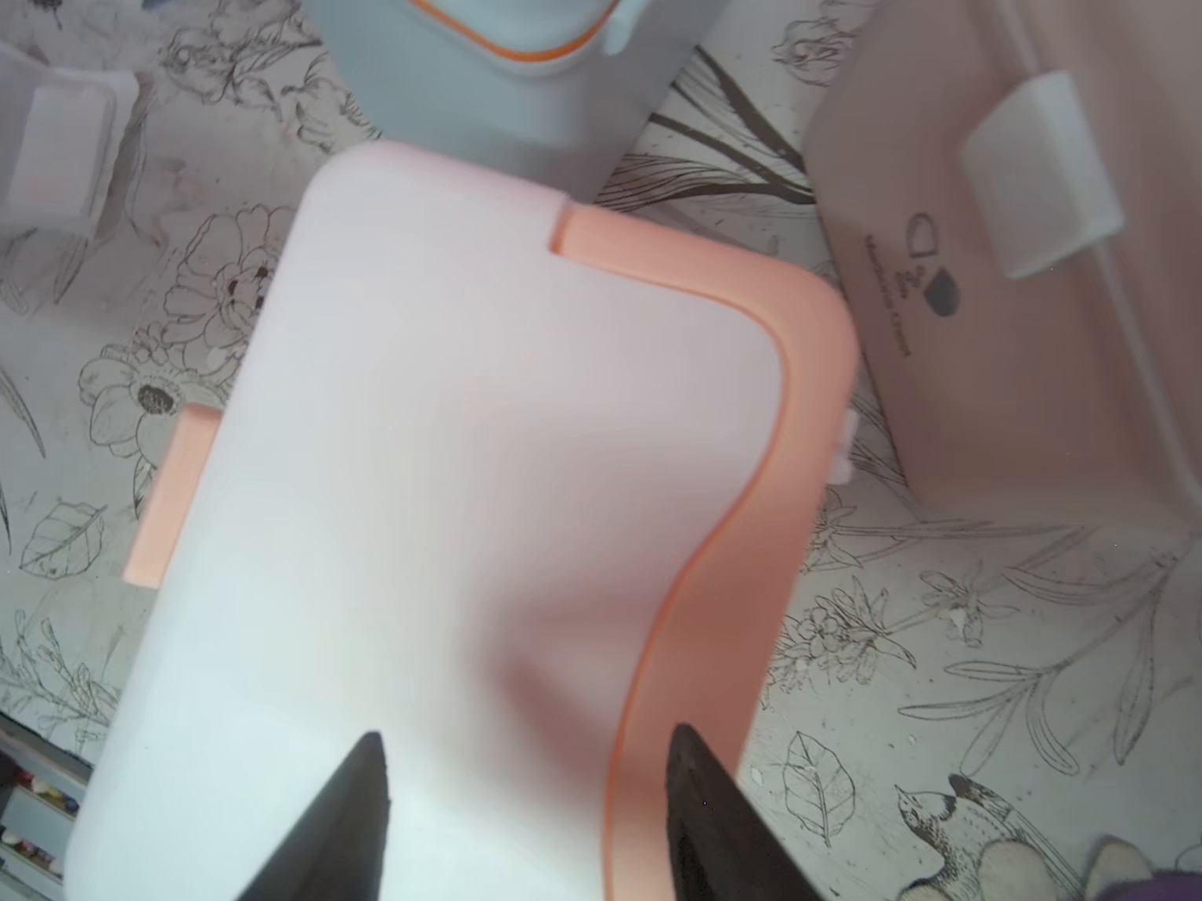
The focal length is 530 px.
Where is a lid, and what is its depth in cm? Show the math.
Position in the image: (439, 488)
Opposite edges: (147, 510), (757, 701)
Apparent span = sqrt((757 - 147)**2 + (701 - 510)**2) = 639 px
Actual span ~ 16.1 cm
Distance from the camera = focal length * actual span / apparent span = 530 * 16.1 / 639 = 13.4 cm
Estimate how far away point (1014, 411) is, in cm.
18.6
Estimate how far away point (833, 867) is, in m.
0.255
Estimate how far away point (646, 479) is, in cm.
12.8
